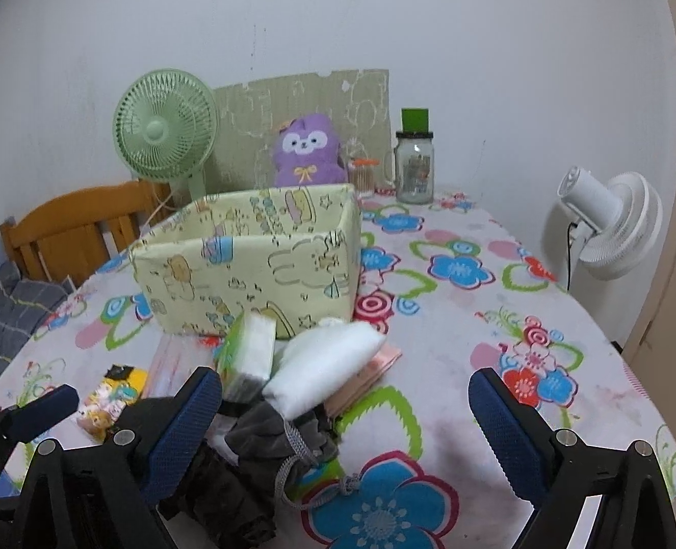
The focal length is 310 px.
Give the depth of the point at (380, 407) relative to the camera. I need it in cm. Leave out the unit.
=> 20.0
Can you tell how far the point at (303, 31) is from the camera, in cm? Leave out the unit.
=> 53.7
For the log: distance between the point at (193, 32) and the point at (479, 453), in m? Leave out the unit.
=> 0.890
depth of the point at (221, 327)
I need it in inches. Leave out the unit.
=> 10.4
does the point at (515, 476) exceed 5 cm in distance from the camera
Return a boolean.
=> true
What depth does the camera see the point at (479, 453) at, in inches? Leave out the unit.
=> 6.1
